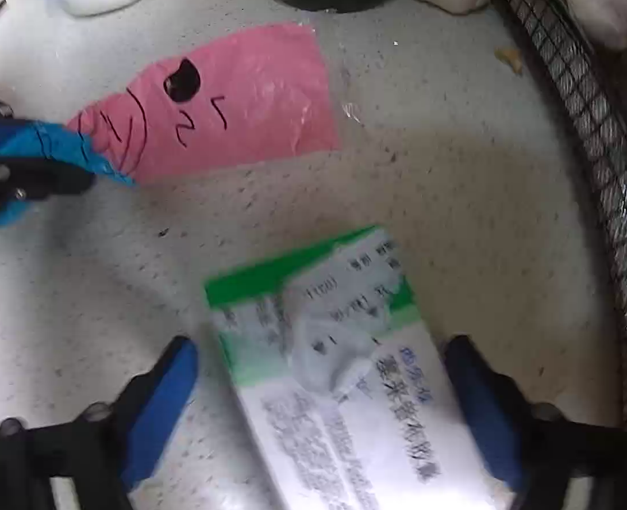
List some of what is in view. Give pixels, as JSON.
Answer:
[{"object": "green-and-white carton", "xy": [349, 398]}]

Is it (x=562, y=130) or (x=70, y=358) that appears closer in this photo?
(x=70, y=358)

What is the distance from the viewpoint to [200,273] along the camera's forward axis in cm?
11.8

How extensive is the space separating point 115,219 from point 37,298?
52 millimetres

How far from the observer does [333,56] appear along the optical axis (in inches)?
6.01

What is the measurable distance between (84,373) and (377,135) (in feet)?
0.491

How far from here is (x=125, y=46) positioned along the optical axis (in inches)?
6.52

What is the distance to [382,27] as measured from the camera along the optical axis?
16.2 cm

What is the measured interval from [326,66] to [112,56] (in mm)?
135

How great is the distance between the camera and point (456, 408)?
92 mm

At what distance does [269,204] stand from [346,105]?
0.057 meters

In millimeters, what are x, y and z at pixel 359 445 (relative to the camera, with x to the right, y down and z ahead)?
(13, 55, 89)

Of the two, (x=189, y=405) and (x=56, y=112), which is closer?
(x=189, y=405)

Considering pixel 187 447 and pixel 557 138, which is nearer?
pixel 187 447

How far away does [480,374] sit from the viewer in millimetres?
86

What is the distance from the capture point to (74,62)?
0.166 m

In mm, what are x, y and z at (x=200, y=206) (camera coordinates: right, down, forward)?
(-43, -18, 127)

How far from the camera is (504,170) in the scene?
5.09 inches
